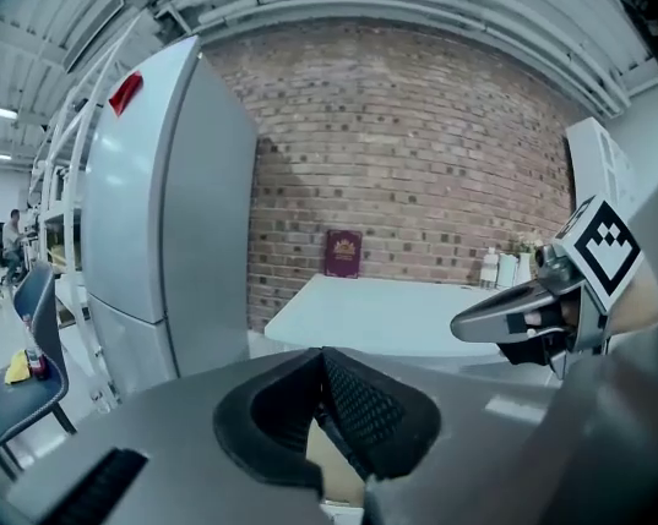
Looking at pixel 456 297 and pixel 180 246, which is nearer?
pixel 180 246

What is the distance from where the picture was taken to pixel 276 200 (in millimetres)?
889

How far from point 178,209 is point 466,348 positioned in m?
0.779

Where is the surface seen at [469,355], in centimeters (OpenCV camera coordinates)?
(27.7, 18.6, 29.6)

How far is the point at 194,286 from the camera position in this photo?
0.524 meters

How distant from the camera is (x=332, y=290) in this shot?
66.7 centimetres

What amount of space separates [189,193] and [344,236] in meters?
0.634

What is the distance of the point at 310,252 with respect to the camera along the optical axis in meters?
0.913

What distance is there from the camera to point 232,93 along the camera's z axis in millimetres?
503

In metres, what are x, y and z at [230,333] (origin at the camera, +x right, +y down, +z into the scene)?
(-0.453, 0.336, 0.773)

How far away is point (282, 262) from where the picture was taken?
932 millimetres

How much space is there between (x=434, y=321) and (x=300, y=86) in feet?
4.182

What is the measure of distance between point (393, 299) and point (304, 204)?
600 mm

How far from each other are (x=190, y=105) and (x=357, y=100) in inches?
31.80

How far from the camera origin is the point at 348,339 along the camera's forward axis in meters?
0.349

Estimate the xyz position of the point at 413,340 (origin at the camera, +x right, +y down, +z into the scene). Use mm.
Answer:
(173, 162, 349)

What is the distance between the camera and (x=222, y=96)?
457 millimetres

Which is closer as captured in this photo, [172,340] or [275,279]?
[172,340]

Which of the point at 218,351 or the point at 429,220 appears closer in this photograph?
the point at 218,351

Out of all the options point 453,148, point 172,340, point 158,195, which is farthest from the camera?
point 453,148

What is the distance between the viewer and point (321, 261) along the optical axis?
0.914m

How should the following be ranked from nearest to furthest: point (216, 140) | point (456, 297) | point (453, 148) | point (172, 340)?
point (172, 340) < point (216, 140) < point (456, 297) < point (453, 148)

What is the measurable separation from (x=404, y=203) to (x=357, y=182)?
0.254 metres
